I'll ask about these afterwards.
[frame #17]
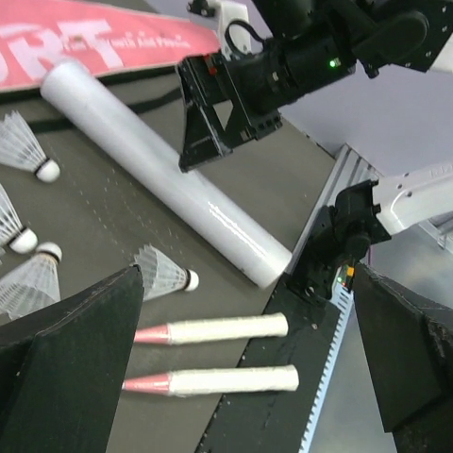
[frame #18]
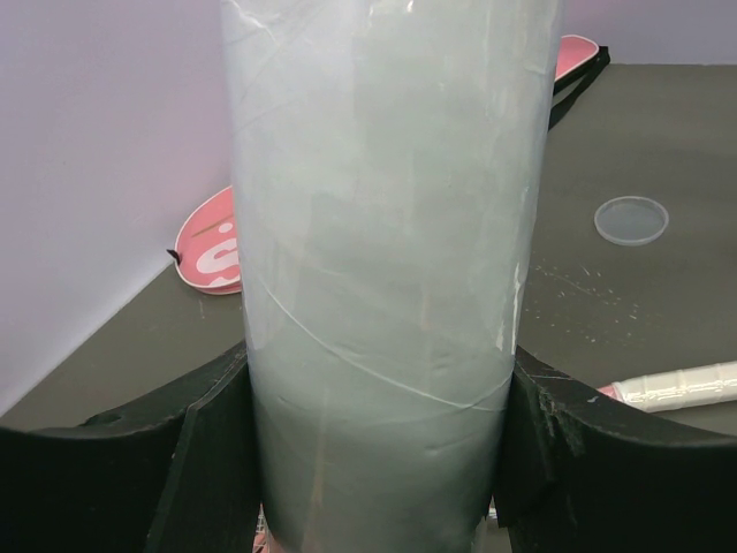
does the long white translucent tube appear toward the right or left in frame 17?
Left.
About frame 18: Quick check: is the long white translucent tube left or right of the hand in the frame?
Right.
